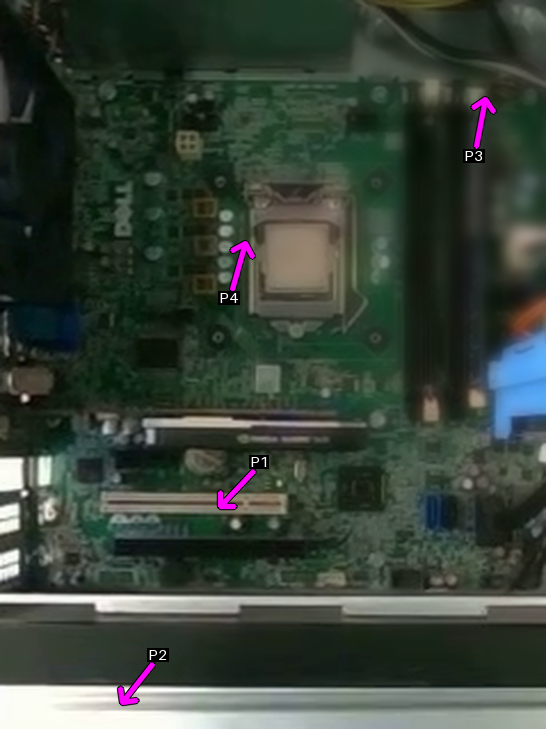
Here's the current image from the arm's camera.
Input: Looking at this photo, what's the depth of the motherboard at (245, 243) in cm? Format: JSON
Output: {"value_cm": 43.9}
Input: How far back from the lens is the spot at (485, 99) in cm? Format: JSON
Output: {"value_cm": 43.2}
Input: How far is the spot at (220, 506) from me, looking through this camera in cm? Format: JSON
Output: {"value_cm": 41.4}
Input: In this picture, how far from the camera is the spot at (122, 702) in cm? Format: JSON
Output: {"value_cm": 43.8}
